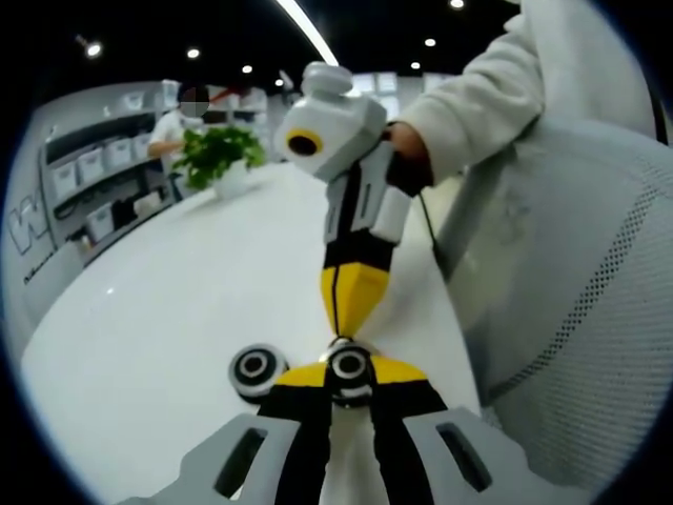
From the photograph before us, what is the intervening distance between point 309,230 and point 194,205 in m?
0.75

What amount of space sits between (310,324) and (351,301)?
0.226ft

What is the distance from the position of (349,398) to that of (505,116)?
0.917 ft

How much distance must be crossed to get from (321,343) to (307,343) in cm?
1.1

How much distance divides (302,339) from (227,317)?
0.09 meters

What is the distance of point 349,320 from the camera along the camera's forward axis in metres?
0.13

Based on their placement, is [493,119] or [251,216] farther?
[251,216]

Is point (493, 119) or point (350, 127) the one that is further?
point (493, 119)

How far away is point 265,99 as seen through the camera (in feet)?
11.91

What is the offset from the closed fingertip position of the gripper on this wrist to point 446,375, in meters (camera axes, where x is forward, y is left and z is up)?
(0.009, -0.065, -0.020)

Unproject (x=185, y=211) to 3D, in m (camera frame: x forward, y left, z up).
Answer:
(0.713, 0.629, 0.185)

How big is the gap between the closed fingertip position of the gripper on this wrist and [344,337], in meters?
0.03

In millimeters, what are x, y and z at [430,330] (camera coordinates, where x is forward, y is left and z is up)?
(161, -68, -57)

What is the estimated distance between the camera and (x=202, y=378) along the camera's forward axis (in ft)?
0.44

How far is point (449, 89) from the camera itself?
0.16 m

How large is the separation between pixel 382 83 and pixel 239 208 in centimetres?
521.1

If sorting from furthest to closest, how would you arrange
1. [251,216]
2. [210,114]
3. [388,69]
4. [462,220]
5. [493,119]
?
[388,69]
[210,114]
[251,216]
[462,220]
[493,119]

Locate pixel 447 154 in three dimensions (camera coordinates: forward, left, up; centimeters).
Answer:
(17.4, -9.5, 9.6)

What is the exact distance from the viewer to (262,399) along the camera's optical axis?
11.4 cm

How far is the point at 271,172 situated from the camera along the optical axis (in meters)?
1.22

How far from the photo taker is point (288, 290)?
22.7 centimetres

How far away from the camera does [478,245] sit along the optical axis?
0.675 feet

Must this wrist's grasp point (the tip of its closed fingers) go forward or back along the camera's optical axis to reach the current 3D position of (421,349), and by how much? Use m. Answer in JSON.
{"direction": "forward", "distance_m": 0.032}

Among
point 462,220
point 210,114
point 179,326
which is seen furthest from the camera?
point 210,114

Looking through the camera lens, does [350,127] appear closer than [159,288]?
Yes

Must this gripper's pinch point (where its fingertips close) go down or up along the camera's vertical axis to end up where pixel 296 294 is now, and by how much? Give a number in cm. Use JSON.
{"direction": "up", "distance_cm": 2.3}

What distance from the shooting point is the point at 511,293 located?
15.1 centimetres
